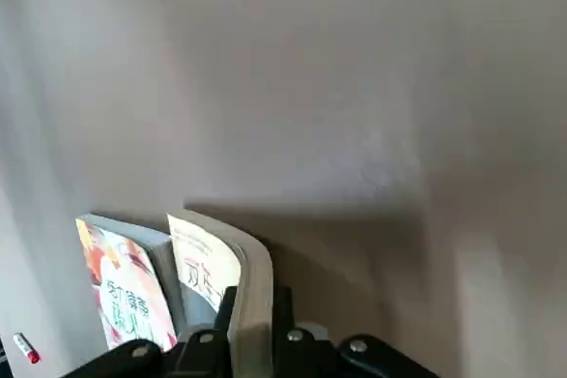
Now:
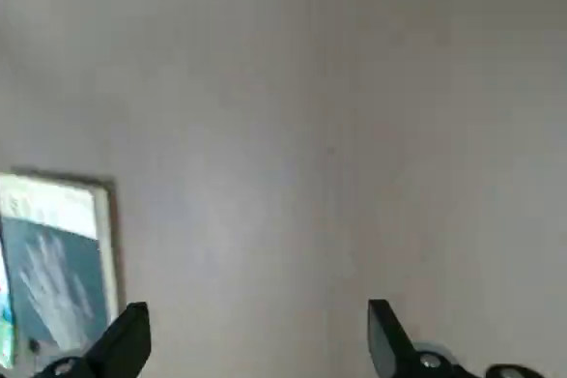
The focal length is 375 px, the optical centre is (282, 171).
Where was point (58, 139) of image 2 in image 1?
[268, 150]
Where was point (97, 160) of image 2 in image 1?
[367, 193]
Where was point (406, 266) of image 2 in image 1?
out of view
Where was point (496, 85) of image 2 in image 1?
out of view
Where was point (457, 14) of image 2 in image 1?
out of view
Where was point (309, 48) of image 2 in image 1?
out of view
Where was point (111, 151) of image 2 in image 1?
[414, 167]
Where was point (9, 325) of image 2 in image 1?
out of view
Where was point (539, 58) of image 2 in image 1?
out of view
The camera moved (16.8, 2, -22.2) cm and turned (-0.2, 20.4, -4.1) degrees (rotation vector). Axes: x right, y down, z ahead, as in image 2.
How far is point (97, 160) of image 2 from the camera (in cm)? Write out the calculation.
In image 1: (367, 193)
Lens distortion: small
Corrected for the turn = (367, 193) rotated by (0.2, -20.4, 4.1) degrees = (230, 192)
Shift in x = 230 - 97 = 133 px
Pixels from centre = 230 - 282 = -52 px
Depth = (focal length * move right - pixels from centre * move ahead) / shift = (375 * 16.8 - (-52) * (-22.2)) / 133 = (6300 - 1154.4) / 133 = 5145.6 / 133 = 38.7 cm
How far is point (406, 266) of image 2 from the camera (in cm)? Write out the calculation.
In image 1: out of view, so can't triangulate
Depth ~ 28.0 cm
